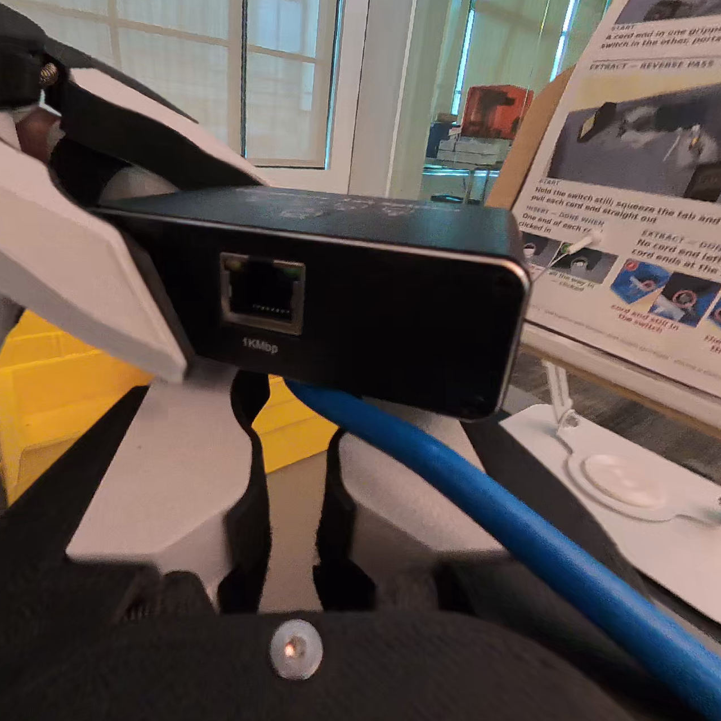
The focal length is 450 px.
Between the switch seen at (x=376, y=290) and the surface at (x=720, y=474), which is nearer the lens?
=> The switch seen at (x=376, y=290)
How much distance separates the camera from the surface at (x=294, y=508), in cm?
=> 35.9 centimetres
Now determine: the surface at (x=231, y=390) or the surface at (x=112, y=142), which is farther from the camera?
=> The surface at (x=112, y=142)
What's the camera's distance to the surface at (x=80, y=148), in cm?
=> 13.2 centimetres
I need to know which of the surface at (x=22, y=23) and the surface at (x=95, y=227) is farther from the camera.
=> The surface at (x=22, y=23)
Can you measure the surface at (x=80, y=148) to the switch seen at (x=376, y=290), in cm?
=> 12.5 centimetres
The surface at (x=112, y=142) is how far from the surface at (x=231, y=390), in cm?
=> 9.7 centimetres
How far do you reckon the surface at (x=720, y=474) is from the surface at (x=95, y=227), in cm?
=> 219.8 centimetres
